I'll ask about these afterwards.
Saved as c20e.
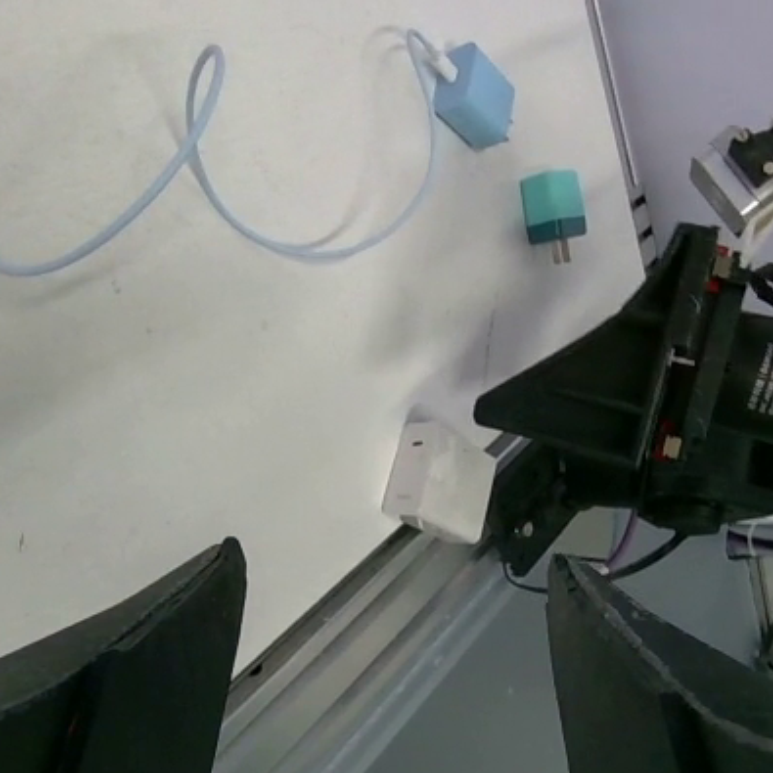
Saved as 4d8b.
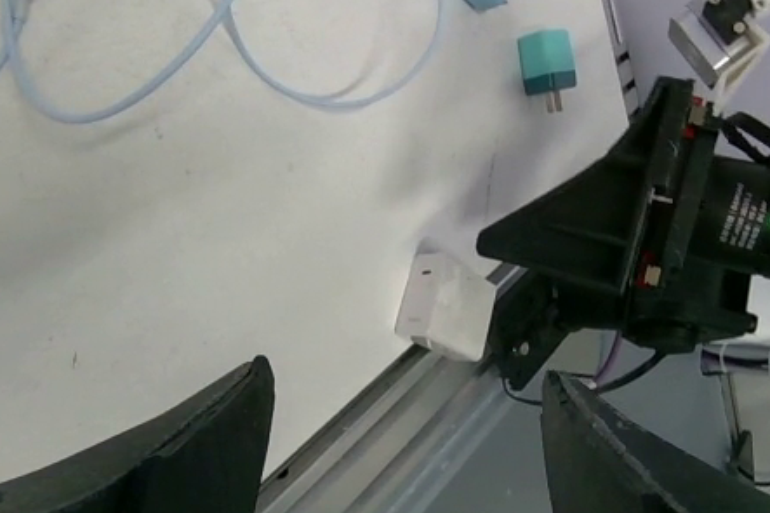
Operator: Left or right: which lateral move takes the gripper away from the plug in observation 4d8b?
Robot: left
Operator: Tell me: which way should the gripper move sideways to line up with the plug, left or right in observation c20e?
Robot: right
